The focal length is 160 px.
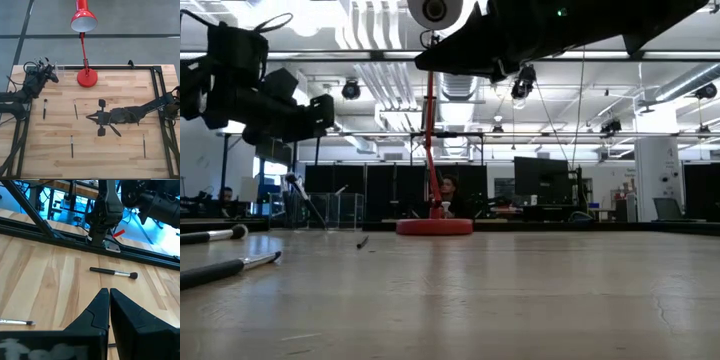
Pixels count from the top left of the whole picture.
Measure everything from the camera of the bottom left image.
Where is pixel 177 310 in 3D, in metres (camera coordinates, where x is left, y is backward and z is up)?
(-0.218, -0.397, -0.101)

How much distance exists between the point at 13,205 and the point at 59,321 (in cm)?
296.6

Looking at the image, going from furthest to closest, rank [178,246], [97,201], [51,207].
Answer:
1. [178,246]
2. [51,207]
3. [97,201]

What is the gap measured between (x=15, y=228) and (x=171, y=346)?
525 mm

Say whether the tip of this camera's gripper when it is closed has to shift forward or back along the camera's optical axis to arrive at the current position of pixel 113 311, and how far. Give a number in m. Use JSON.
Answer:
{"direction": "back", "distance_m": 0.021}

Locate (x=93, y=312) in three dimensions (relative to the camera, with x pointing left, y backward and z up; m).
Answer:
(-0.002, -0.072, -0.019)

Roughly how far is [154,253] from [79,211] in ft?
7.880

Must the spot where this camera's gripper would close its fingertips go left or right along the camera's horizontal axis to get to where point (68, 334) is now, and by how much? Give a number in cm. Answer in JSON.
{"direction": "left", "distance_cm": 2.0}

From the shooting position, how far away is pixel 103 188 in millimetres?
433

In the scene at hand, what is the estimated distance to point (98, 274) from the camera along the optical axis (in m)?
0.438

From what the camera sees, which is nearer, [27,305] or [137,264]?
[27,305]

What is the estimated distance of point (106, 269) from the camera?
1.470ft

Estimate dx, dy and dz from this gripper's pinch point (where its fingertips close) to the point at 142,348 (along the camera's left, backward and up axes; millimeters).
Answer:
(-2, 57, -8)

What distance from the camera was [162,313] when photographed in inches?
14.78

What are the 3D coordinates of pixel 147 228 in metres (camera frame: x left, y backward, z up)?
(-1.315, -3.626, 0.938)

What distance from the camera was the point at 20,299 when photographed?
0.312 meters

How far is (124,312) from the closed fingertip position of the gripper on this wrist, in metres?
0.038

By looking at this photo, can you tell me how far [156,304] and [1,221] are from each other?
503 mm

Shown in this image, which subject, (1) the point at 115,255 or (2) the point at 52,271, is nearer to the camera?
(2) the point at 52,271

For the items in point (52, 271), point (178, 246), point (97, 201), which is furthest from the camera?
point (178, 246)

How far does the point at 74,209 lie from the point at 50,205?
51.6 cm

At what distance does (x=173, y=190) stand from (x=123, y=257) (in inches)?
10.00

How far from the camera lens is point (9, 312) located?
0.934ft

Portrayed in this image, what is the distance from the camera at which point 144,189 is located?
1.103 ft

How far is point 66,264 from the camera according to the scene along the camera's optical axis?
1.429ft

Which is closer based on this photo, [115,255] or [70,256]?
[70,256]

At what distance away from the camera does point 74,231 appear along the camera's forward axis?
1.952 feet
